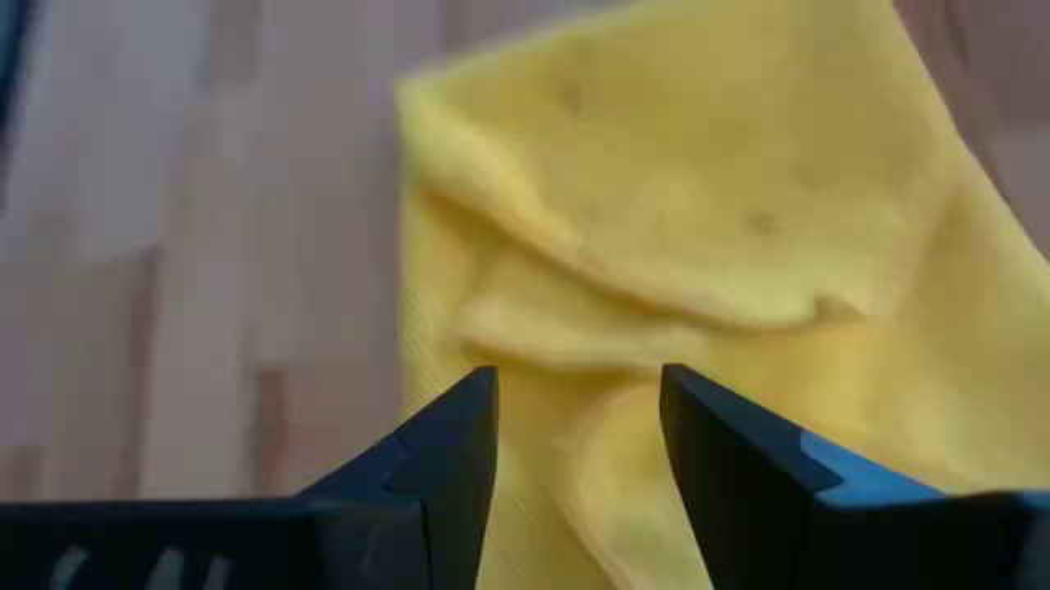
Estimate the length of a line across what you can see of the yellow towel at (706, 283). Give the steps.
Real size ≈ 17.3 cm
Opposite edges: (406, 372), (998, 197)
Size in the image = √((998 - 406)² + (372 - 197)²) = 617 px
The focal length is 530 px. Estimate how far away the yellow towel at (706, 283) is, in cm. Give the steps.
Depth = focal length × real size / size in the image = 530 × 17.3 / 617 = 14.9 cm
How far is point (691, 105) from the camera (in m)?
0.163
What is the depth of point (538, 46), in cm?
17.7
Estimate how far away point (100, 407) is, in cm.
19.0
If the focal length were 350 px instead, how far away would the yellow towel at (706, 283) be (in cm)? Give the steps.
Depth = focal length × real size / size in the image = 350 × 17.3 / 617 = 9.8 cm
